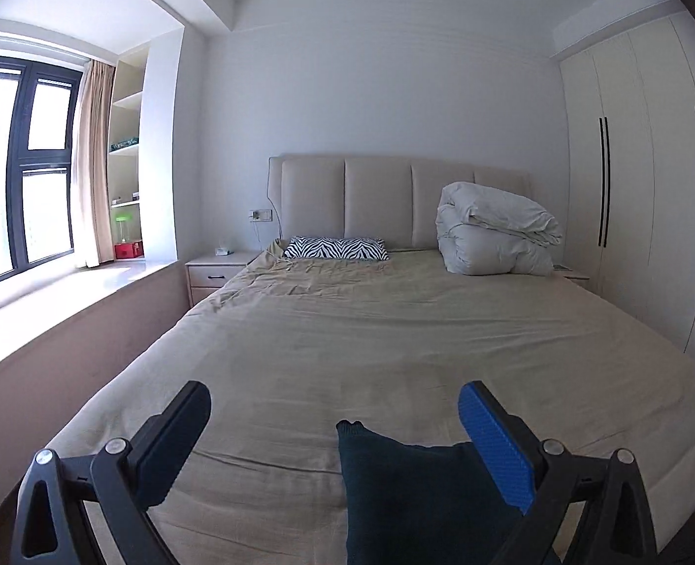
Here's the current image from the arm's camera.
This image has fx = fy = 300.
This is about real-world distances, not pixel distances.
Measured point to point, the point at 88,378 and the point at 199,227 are 1.52 m apart.
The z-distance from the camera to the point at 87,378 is 0.98 m.
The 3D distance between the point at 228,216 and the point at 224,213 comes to 0.04 m.
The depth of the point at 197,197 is 2.15 m.
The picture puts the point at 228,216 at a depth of 2.24 m.
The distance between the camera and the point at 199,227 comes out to 2.21 m.
